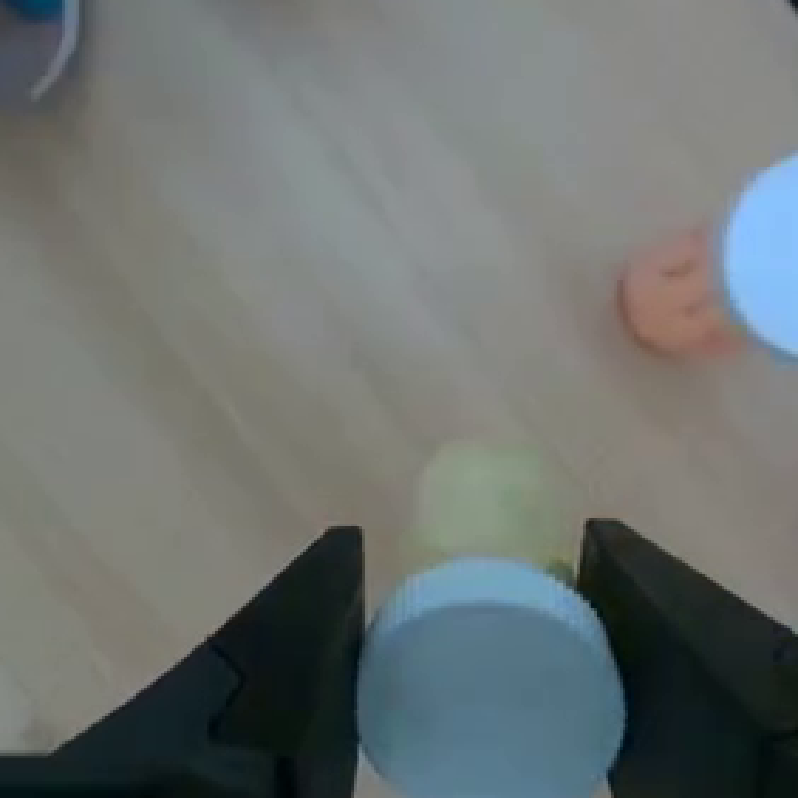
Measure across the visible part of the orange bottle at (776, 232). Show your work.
Actual size ~ 2.3 cm
Edges: (776, 165), (776, 352)
Apparent size = 352 - 165 = 187 px
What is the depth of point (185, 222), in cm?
17.5
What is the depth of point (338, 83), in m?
0.173
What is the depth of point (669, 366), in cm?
17.4
